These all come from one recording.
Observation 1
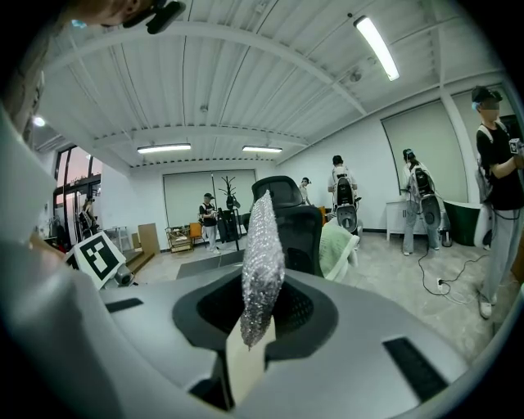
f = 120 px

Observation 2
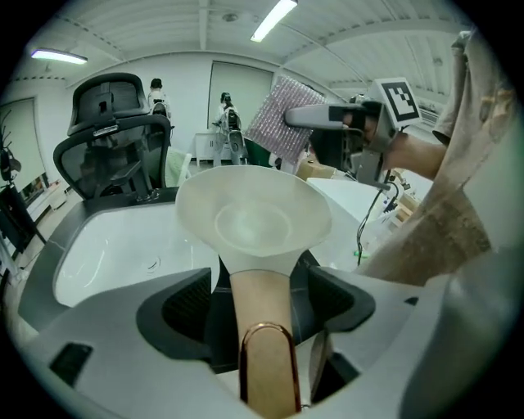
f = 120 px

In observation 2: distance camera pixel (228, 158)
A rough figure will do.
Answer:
The camera sees pixel (228, 158) at a depth of 2.8 m.
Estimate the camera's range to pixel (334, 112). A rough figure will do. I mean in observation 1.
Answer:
From the lens, pixel (334, 112) is about 2.2 m away.
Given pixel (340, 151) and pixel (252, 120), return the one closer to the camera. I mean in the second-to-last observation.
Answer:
Checking pixel (340, 151) against pixel (252, 120), the one with less depth is pixel (252, 120).
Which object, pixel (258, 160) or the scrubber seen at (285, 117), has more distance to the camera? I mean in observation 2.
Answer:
Comparing how far pixel (258, 160) and the scrubber seen at (285, 117) are from the camera, the farther is pixel (258, 160).
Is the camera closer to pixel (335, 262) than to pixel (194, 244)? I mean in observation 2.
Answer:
no
